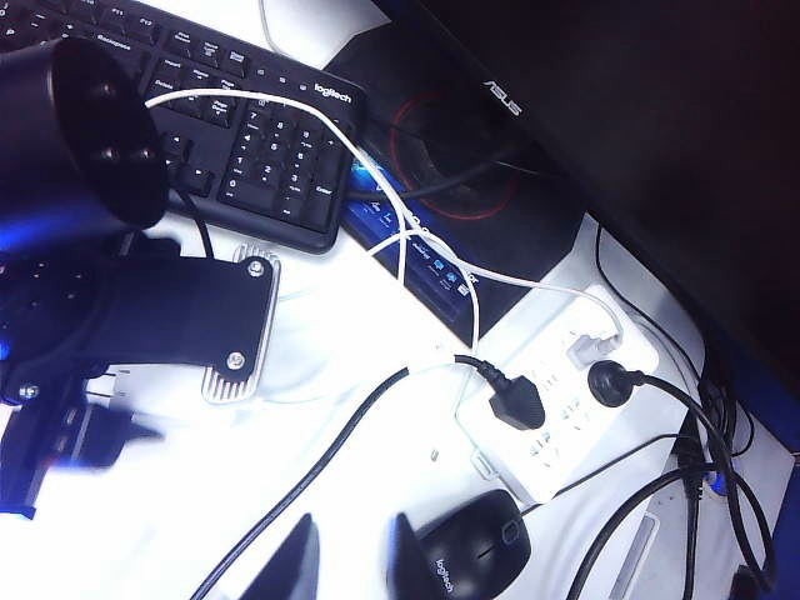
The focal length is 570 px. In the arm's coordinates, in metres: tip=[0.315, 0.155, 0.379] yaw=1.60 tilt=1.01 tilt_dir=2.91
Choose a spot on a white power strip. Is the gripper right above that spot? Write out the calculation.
White power strip: pixel (563, 400)
Spot straight below the gripper: (204, 533)
Gap right in the picture ≈ 0.244 m
Gap up in the picture ≈ 0.101 m
Picture right, in the arm's axes = (cos(yaw), sin(yaw)) = (cos(1.60), sin(1.60)) = (-0.029, 1.000)
Picture up, in the arm's axes = (-sin(yaw), cos(yaw)) = (-1.000, -0.029)
Move = gap right * picture right + gap up * picture up = 0.244 * (-0.029, 1.000) + 0.101 * (-1.000, -0.029) = (-0.108, 0.241) m
New position = tip + move = (0.315, 0.155) + (-0.108, 0.241) = (0.207, 0.396) m
Length of the move = sqrt((-0.108)^2 + 0.241^2) = 0.264 m
Lined up (within 0.02 m)? 0.264 >= 0.02, so no
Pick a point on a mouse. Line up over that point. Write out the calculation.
Mouse: pixel (469, 550)
Spot straight below the gripper: (204, 533)
Gap right in the picture ≈ 0.163 m
Gap up in the picture ≈ -0.006 m
Picture right, in the arm's axes = (cos(yaw), sin(yaw)) = (cos(1.60), sin(1.60)) = (-0.029, 1.000)
Picture up, in the arm's axes = (-sin(yaw), cos(yaw)) = (-1.000, -0.029)
Move = gap right * picture right + gap up * picture up = 0.163 * (-0.029, 1.000) + (-0.006) * (-1.000, -0.029) = (0.001, 0.163) m
New position = tip + move = (0.315, 0.155) + (0.001, 0.163) = (0.316, 0.318) m
Length of the move = sqrt(0.001^2 + 0.163^2) = 0.163 m
Lined up already (within 0.02 m)? 0.163 >= 0.02, so no
